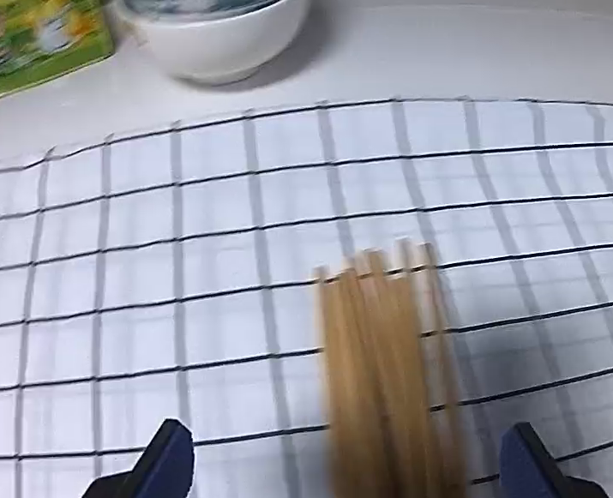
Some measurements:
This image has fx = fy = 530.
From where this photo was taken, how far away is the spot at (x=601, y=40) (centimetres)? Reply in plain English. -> The camera's distance to the spot at (x=601, y=40) comes out to 43.1 centimeters.
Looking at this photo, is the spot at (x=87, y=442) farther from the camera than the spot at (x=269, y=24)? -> No.
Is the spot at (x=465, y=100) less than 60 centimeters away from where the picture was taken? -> Yes.
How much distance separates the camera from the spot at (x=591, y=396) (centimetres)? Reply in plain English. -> In camera coordinates, the spot at (x=591, y=396) has a depth of 23.9 centimeters.
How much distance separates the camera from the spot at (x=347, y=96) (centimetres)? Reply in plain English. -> The spot at (x=347, y=96) sits 37.2 centimeters from the camera.
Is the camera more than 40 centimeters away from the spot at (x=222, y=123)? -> No.
